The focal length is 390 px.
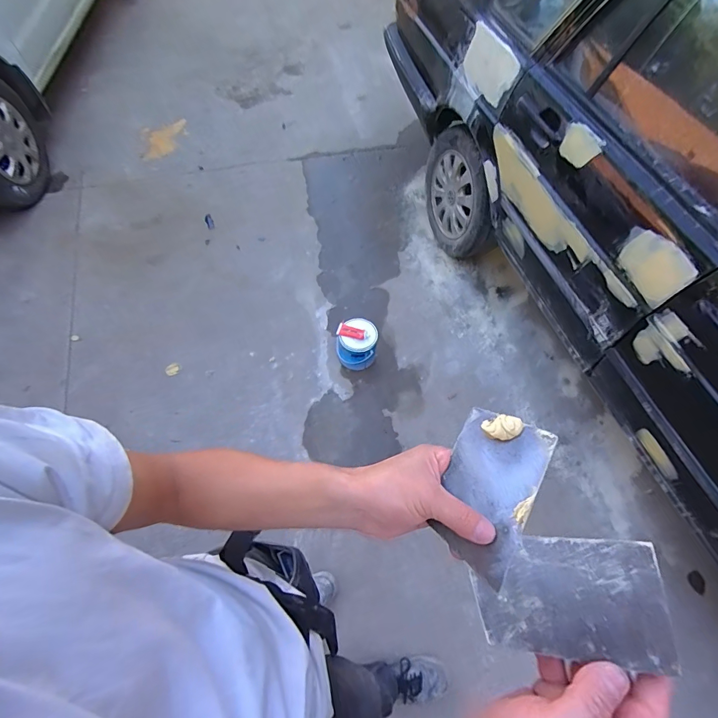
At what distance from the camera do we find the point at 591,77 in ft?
3.377

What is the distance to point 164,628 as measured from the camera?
0.870ft

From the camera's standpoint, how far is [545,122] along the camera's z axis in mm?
1160

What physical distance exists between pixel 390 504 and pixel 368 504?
0.019m

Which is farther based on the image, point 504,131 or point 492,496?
point 504,131

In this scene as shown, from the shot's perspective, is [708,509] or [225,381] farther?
[225,381]

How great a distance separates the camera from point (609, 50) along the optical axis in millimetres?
984

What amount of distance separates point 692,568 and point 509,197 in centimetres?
137.9

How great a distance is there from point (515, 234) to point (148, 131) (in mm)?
2197

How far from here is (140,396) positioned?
1491 mm

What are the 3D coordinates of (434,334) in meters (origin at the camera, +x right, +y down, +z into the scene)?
(0.343, -0.110, 1.767)

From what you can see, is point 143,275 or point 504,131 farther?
point 143,275

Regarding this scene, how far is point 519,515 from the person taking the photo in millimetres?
296

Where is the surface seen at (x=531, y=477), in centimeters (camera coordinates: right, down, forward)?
(13.6, 9.3, 30.6)

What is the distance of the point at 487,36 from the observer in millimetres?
1252

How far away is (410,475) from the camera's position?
31.8 cm

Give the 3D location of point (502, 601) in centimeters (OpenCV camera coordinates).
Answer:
(10.3, 17.4, 28.0)

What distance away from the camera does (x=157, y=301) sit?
1.736 meters

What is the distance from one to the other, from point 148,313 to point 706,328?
6.184 feet

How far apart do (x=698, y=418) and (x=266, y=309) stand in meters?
1.530

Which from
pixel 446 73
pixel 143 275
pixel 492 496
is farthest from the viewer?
pixel 143 275

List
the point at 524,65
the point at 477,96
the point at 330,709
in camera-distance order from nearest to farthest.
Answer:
the point at 330,709
the point at 524,65
the point at 477,96

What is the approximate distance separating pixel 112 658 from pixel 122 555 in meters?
0.065
